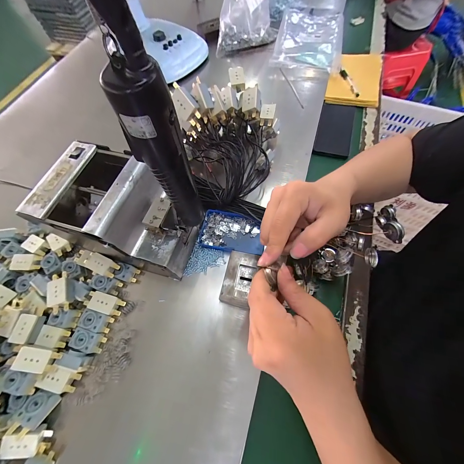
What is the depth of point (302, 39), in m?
0.591
